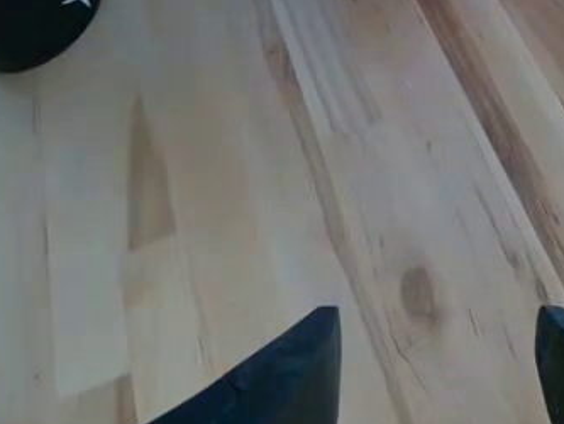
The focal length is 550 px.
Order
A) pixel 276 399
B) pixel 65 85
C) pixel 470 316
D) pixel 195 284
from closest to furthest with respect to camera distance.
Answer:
pixel 276 399 < pixel 470 316 < pixel 195 284 < pixel 65 85

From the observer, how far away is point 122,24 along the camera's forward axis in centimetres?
43.5

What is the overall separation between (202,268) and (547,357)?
9.60 inches

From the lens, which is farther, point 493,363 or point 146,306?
point 146,306

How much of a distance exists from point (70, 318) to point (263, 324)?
11.8cm

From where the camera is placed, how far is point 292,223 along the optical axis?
30.8cm

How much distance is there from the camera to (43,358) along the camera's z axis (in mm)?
331

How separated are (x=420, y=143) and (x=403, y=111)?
0.025 meters

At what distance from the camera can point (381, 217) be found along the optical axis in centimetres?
28.8

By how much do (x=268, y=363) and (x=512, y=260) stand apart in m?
0.206

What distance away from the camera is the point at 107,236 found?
0.353 metres

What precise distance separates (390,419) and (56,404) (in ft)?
0.595

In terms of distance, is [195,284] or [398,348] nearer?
[398,348]

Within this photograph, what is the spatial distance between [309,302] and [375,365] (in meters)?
0.048

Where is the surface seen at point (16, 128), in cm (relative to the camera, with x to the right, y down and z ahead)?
(-17.9, -5.7, 42.5)

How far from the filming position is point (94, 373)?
315mm

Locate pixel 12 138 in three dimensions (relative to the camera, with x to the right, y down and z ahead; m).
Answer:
(-0.180, -0.050, 0.422)

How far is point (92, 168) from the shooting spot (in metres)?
0.382

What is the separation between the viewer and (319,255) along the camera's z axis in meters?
0.293

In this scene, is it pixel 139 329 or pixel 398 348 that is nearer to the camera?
pixel 398 348

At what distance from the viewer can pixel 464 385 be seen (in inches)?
9.30

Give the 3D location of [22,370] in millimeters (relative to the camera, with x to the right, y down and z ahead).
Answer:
(-140, 88, 333)

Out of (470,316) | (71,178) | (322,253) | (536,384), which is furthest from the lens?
(71,178)
